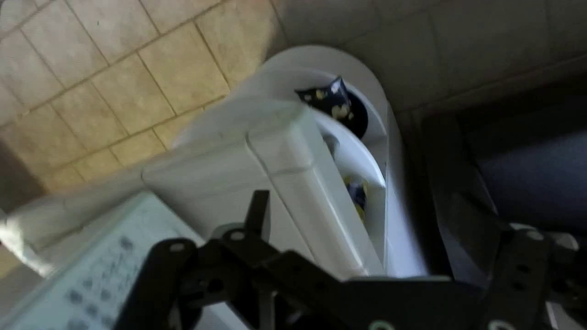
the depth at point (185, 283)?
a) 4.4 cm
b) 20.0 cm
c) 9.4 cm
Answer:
c)
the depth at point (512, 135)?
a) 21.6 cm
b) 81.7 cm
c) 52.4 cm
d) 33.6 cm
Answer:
b)
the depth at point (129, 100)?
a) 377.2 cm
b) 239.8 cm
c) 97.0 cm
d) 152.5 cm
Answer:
d)
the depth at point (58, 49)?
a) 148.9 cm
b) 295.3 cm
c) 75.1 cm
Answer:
a)
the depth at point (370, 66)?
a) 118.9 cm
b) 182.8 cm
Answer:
a)
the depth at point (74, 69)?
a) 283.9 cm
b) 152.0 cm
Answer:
b)
